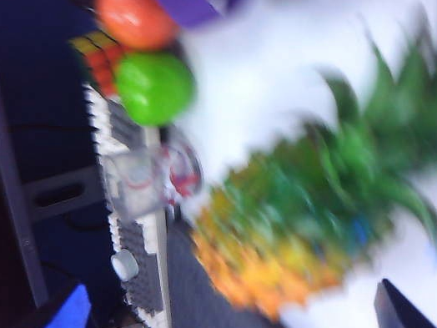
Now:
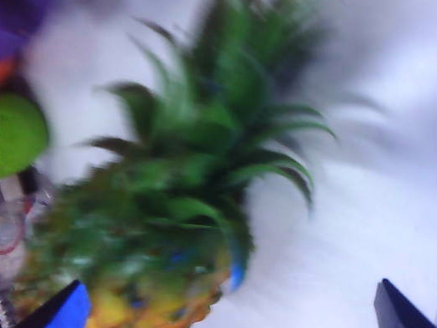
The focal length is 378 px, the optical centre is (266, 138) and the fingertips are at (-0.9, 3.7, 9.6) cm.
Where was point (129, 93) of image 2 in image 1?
[333, 82]
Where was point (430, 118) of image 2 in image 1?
out of view
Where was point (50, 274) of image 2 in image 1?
[246, 215]
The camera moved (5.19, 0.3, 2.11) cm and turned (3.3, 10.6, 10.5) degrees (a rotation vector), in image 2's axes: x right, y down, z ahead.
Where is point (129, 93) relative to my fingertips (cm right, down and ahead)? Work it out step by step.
Match in image 1: (333, 82)
Lens distortion: small
Without the rotation = (333, 82) rotated by (-3.3, -10.6, -10.5) degrees = (253, 100)
Disparity in x = 253 - 129 = 124 px
Pixels from centre = 253 - 266 = -13 px
Depth = (focal length * move right - pixels from centre * move ahead) / disparity = (378 * 5.19 - (-13) * 2.11) / 124 = (1961.82 - (-27.43)) / 124 = 1989.25 / 124 = 16.0 cm
Right of the camera = (x - centre x) * depth / focal length = (129 - 266) * 16.0 / 378 = -5.8 cm
Down from the camera = (y - centre y) * depth / focal length = (93 - 138) * 16.0 / 378 = -1.9 cm
From the fingertips = (right, down, depth) - fingertips = (-5.8, -1.9, 16.0) - (-0.9, 3.7, 9.6) = (-4.9, -5.6, 6.4) cm
Would closing now pinch that exact spot? no
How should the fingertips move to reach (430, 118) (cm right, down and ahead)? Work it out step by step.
Match in image 1: out of view, so can't triangulate
Depth ~ 13.8 cm
Right of the camera = (x - centre x) * depth / focal length = (430 - 266) * 13.8 / 378 = 6.0 cm
Down from the camera = (y - centre y) * depth / focal length = (118 - 138) * 13.8 / 378 = -0.7 cm
From the fingertips = (right, down, depth) - fingertips = (6.0, -0.7, 13.8) - (-0.9, 3.7, 9.6) = (6.9, -4.4, 4.2) cm
Would closing now pinch that exact spot? no
